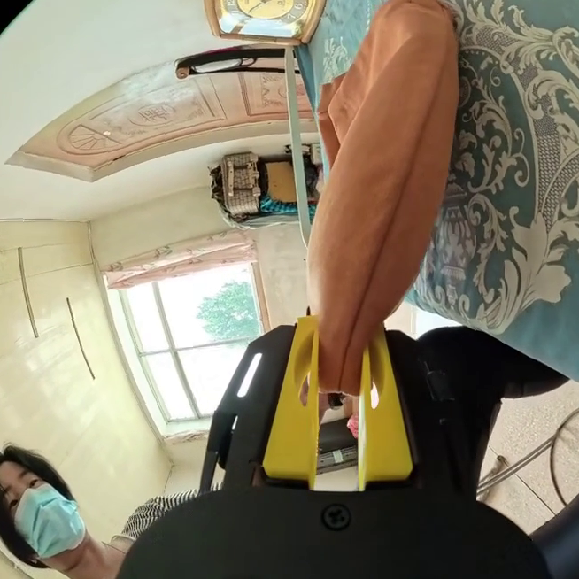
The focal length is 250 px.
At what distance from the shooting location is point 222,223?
3466 mm

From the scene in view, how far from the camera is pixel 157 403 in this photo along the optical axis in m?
4.295

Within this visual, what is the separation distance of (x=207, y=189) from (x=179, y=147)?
121.3cm

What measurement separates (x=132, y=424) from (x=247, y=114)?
15.501 feet

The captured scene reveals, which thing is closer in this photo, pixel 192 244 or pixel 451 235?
pixel 451 235

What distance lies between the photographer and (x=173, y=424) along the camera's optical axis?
4.313 metres

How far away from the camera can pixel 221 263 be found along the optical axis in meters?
3.494

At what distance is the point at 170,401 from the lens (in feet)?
14.382

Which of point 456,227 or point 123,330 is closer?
point 456,227

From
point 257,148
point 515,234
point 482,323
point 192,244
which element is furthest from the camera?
point 192,244

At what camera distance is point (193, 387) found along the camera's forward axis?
4314 millimetres

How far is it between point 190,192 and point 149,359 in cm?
295.1

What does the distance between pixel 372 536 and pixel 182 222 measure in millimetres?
3873

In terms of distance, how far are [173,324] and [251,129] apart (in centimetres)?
320.3

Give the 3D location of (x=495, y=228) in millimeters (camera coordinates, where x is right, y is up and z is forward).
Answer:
(206, 72, 196)

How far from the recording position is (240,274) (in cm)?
380.5

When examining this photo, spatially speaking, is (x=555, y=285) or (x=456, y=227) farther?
(x=456, y=227)

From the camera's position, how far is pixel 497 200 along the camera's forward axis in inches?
7.43

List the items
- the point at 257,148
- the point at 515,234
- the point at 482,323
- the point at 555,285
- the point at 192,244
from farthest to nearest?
1. the point at 192,244
2. the point at 257,148
3. the point at 482,323
4. the point at 515,234
5. the point at 555,285

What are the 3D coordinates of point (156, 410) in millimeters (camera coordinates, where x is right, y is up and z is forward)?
(-2724, -2217, 4208)

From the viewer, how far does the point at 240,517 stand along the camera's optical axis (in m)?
0.039

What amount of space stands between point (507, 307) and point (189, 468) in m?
5.609

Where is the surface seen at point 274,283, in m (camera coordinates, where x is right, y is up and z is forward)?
(-0.231, 0.089, 3.686)
